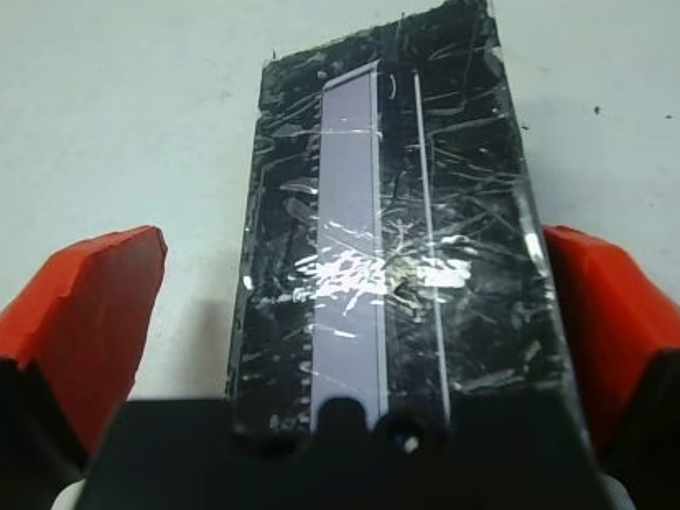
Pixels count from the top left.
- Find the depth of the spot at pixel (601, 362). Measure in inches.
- 3.2 inches
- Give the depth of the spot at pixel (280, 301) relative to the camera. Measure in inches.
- 3.6 inches
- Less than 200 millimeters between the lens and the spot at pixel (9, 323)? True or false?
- true
